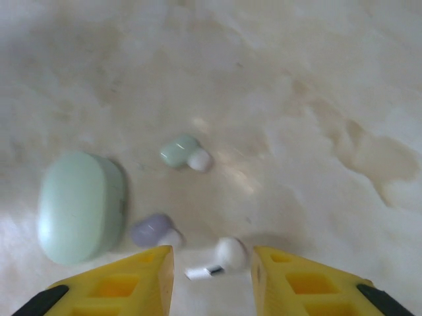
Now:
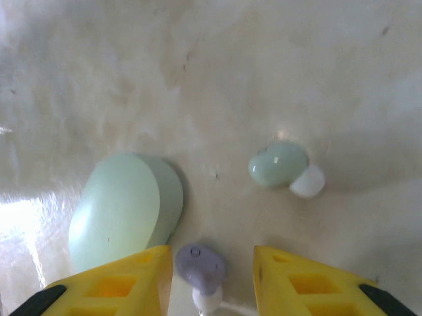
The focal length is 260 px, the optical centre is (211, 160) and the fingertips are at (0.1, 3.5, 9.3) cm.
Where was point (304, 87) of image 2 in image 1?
[195, 100]
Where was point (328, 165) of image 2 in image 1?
[213, 149]
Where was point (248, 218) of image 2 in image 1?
[165, 193]
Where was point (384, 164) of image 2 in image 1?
[245, 146]
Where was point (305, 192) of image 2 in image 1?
[198, 167]
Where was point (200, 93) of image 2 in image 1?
[127, 109]
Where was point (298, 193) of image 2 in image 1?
[194, 168]
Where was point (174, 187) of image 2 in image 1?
[116, 176]
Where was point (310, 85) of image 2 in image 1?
[199, 99]
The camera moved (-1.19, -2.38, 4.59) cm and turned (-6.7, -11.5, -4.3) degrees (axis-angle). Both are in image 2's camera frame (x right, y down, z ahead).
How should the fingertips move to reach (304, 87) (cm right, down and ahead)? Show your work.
Match in image 1: (195, 100)
Lens distortion: small
Without the rotation = (195, 100) rotated by (6.7, 11.5, 4.3) degrees = (254, 67)
Shift in x = 254 − 304 = -50 px
Pixels from centre = 254 − 211 = 43 px
Depth = (focal length × move right − pixels from centre × move ahead) ÷ shift = (260 × (-1.19) − 43 × 4.59) ÷ (-50) = (-309.4 − 197.37) ÷ (-50) = -506.77 ÷ (-50) = 10.1 cm
Right of the camera = (x − centre x) × depth ÷ focal length = (304 − 211) × 10.1 ÷ 260 = 3.6 cm
Down from the camera = (y − centre y) × depth ÷ focal length = (87 − 160) × 10.1 ÷ 260 = -2.8 cm
From the fingertips = (right, down, depth) − fingertips = (3.6, -2.8, 10.1) − (0.1, 3.5, 9.3) = (3.5, -6.3, 0.8) cm
If I closed now, would that point be between the fingertips? no
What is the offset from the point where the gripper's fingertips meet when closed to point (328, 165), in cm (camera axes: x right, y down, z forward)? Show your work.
Match in image 1: (213, 149)
Lens distortion: small
Without the rotation = (213, 149) rotated by (6.7, 11.5, 4.3) degrees = (268, 120)
Shift in x = 268 − 328 = -60 px
Pixels from centre = 268 − 211 = 57 px
Depth = (focal length × move right − pixels from centre × move ahead) ÷ shift = (260 × (-1.19) − 57 × 4.59) ÷ (-60) = (-309.4 − 261.63) ÷ (-60) = -571.03 ÷ (-60) = 9.5 cm
Right of the camera = (x − centre x) × depth ÷ focal length = (328 − 211) × 9.5 ÷ 260 = 4.3 cm
Down from the camera = (y − centre y) × depth ÷ focal length = (165 − 160) × 9.5 ÷ 260 = 0.2 cm
From the fingertips = (right, down, depth) − fingertips = (4.3, 0.2, 9.5) − (0.1, 3.5, 9.3) = (4.2, -3.3, 0.2) cm
If I closed now, would that point be between the fingertips? no
